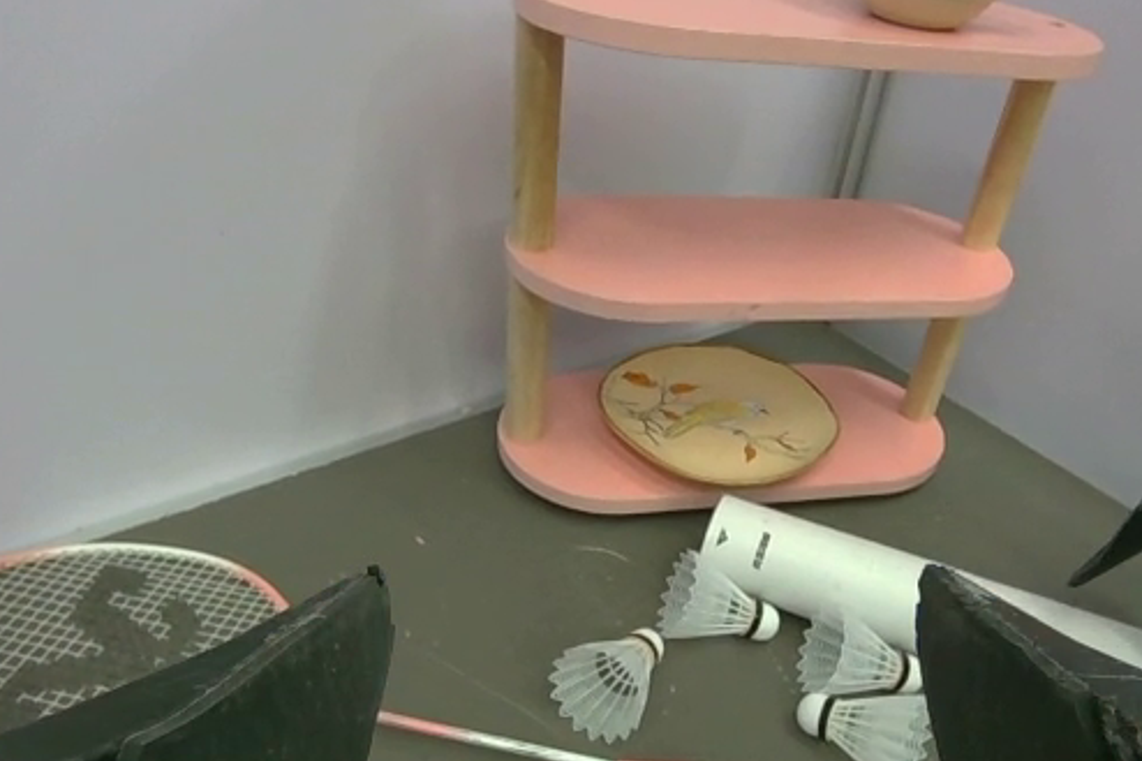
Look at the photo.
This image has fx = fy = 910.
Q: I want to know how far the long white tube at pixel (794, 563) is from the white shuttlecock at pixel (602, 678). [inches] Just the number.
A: 6.3
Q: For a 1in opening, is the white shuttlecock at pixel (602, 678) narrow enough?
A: nope
